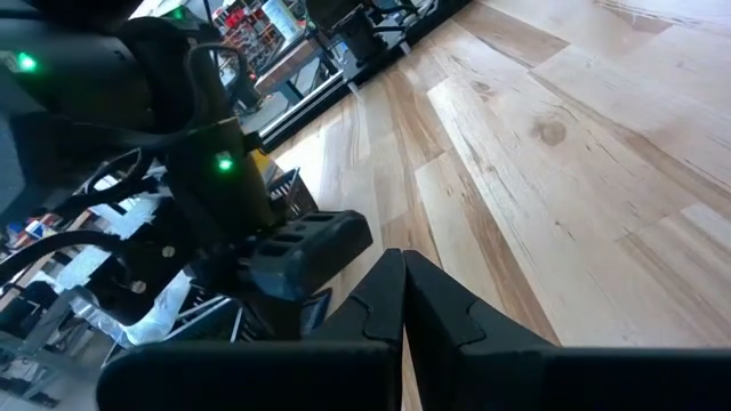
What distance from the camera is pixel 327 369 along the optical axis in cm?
3.4

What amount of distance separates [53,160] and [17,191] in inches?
0.56

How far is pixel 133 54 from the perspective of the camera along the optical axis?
17.8cm

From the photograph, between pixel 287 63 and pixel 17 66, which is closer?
pixel 17 66

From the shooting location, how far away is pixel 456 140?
0.34 m

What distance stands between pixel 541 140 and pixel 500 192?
0.169 ft

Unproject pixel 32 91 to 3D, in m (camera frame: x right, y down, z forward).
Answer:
(-0.116, -0.040, 0.126)

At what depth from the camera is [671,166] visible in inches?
7.73

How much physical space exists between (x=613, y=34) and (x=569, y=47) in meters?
0.04

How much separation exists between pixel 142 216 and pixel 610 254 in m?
0.24

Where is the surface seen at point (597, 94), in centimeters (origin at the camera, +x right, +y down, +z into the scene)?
(16.8, -8.4, 26.7)

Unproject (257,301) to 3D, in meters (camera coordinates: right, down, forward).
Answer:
(-0.069, 0.058, 0.231)

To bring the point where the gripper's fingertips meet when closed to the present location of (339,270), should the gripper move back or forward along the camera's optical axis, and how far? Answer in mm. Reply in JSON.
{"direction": "forward", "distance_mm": 74}

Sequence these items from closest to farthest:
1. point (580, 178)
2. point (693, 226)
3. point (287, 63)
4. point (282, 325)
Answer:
point (693, 226) → point (580, 178) → point (282, 325) → point (287, 63)

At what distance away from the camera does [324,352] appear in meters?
0.04

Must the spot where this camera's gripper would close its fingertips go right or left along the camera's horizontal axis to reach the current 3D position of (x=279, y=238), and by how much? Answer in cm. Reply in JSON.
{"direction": "left", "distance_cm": 5.9}

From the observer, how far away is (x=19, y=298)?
282.9cm

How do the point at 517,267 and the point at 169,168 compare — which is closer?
the point at 169,168

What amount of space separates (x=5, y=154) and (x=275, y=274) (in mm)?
102

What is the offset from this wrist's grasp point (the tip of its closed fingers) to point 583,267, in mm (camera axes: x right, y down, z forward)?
(101, 11, 81)

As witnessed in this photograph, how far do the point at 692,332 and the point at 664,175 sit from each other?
3.50 inches

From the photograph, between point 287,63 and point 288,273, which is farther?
point 287,63

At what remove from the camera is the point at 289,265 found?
0.17 metres

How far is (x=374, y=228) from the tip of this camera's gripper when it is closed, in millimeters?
222

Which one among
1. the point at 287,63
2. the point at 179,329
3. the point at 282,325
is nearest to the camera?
the point at 282,325

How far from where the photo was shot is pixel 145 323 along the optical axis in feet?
1.18

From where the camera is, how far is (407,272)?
3.45 inches
